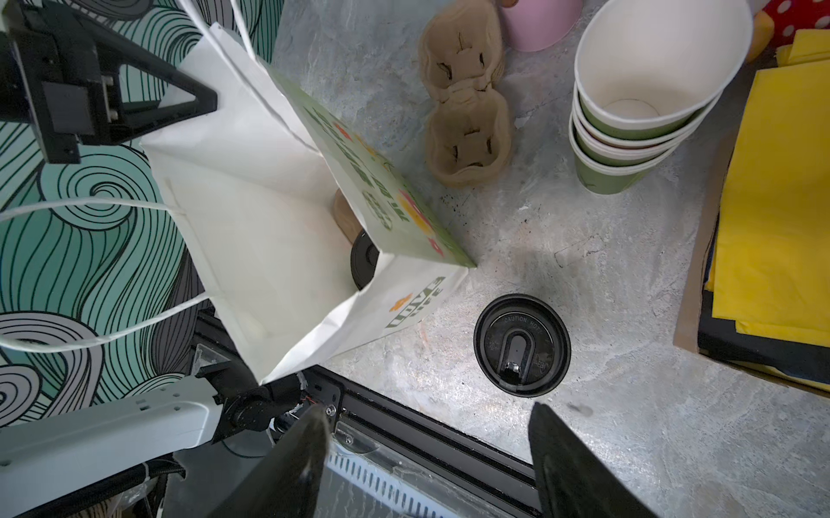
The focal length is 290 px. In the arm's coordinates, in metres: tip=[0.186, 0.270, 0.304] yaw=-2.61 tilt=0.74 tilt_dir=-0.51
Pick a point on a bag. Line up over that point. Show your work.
Bag: at (249, 178)
Spot straight below the gripper: (512, 345)
Error right in the image ≈ -0.245 m
Error up in the image ≈ 0.157 m
Image right, in the arm's axes = (cos(yaw), sin(yaw)) = (cos(-2.61), sin(-2.61)) = (-0.862, -0.507)
Image up, in the arm's axes = (-sin(yaw), cos(yaw)) = (0.507, -0.862)
Move = error right × image right + error up × image up = -0.245 × (-0.862, -0.507) + 0.157 × (0.507, -0.862) = (0.291, -0.011) m
New position = tip + move = (0.186, 0.270) + (0.291, -0.011) = (0.477, 0.259) m
Distance to move = √(0.291² + (-0.011)²) = 0.291 m
Lined up to begin with (within 0.02 m)? 0.291 ≥ 0.02, so no
